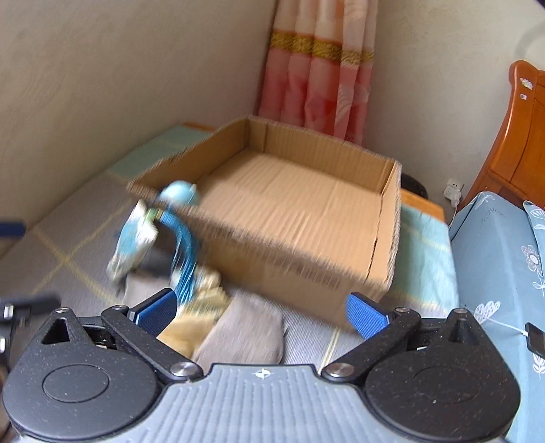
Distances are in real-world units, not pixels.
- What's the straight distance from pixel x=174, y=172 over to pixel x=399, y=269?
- 29.7 cm.
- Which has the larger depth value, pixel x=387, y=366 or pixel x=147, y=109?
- Pixel x=147, y=109.
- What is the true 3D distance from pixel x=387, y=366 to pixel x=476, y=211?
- 108.9 cm.
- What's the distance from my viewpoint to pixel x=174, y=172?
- 29.2 cm.
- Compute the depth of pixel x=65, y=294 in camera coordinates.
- 21.1 cm.
